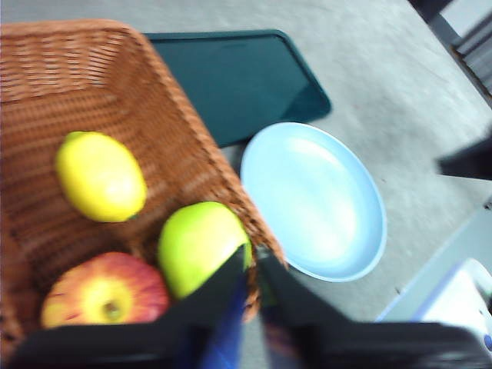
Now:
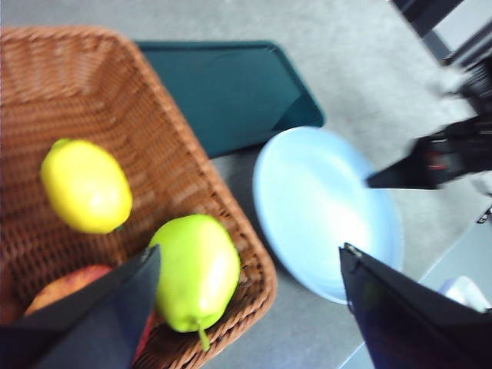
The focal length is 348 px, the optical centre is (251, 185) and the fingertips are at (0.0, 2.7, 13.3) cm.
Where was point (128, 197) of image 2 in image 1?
[142, 186]
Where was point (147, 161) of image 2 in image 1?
[158, 151]
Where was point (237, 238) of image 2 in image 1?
[247, 224]
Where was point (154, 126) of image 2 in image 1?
[164, 116]
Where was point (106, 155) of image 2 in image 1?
[121, 147]
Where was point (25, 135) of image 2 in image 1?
[39, 129]
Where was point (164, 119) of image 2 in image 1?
[174, 109]
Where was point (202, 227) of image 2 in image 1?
[214, 213]
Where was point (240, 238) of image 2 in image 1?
[250, 224]
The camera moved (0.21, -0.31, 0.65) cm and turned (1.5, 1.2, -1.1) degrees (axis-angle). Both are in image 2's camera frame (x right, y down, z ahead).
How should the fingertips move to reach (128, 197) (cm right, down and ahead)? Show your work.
Match in image 1: (142, 186)
Lens distortion: small
With the camera's turn undone = (142, 186) rotated by (-1.5, -1.2, 1.1) degrees = (134, 193)
Parallax in x = 134 - 128 = 6 px, too small to triangulate
Estimated depth: about 26.8 cm
Right of the camera = (x - centre x) * depth / focal length = (128 - 251) * 26.8 / 348 = -9.5 cm
Down from the camera = (y - centre y) * depth / focal length = (197 - 185) * 26.8 / 348 = 0.9 cm
From the fingertips = (right, down, depth) - fingertips = (-9.5, 0.9, 26.8) - (0.0, 2.7, 13.3) = (-9.5, -1.8, 13.5) cm
Between the fingers? no
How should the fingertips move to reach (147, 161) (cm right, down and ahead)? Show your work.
Match in image 1: (158, 151)
Lens distortion: small
With the camera's turn undone = (158, 151) rotated by (-1.5, -1.2, 1.1) degrees = (151, 158)
Parallax in x = 151 - 147 = 4 px, too small to triangulate
Estimated depth: about 33.3 cm
Right of the camera = (x - centre x) * depth / focal length = (147 - 251) * 33.3 / 348 = -10.0 cm
Down from the camera = (y - centre y) * depth / focal length = (161 - 185) * 33.3 / 348 = -2.3 cm
From the fingertips = (right, down, depth) - fingertips = (-10.0, -2.3, 33.3) - (0.0, 2.7, 13.3) = (-10.0, -5.0, 20.0) cm
Between the fingers? no
